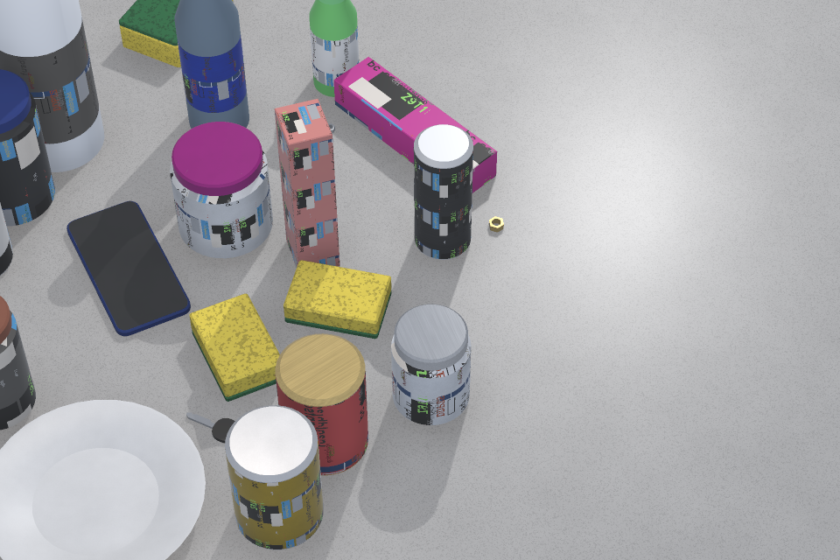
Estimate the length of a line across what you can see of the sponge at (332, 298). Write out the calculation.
True size ~ 9.0 cm
Endpoints: (289, 290), (386, 308)
Size in the image = sqrt((386 - 289)**2 + (308 - 290)**2) = 99 px
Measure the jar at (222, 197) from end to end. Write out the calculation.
True size ~ 12.5 cm
Endpoints: (212, 123), (231, 257)
Size in the image = sqrt((231 - 212)**2 + (257 - 123)**2) = 135 px
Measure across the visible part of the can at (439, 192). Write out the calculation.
True size ~ 5.2 cm
Endpoints: (414, 192), (472, 192)
Size in the image = 472 - 414 = 58 px
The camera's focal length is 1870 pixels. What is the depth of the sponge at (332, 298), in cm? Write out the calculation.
Depth = focal length * true size / size in the image = 1870 * 9.0 / 99 = 170.0 cm
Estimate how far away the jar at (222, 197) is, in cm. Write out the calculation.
Depth = focal length * true size / size in the image = 1870 * 12.5 / 135 = 173.1 cm
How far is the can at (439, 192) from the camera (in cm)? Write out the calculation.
Depth = focal length * true size / size in the image = 1870 * 5.2 / 58 = 167.7 cm
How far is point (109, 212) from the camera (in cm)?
177.4
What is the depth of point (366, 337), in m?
1.69
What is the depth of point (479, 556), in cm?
154.5
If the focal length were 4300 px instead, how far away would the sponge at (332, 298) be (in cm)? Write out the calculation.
Depth = focal length * true size / size in the image = 4300 * 9.0 / 99 = 390.9 cm
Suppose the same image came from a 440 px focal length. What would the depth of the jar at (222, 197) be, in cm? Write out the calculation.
Depth = focal length * true size / size in the image = 440 * 12.5 / 135 = 40.7 cm
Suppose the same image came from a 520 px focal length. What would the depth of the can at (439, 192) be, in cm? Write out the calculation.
Depth = focal length * true size / size in the image = 520 * 5.2 / 58 = 46.6 cm
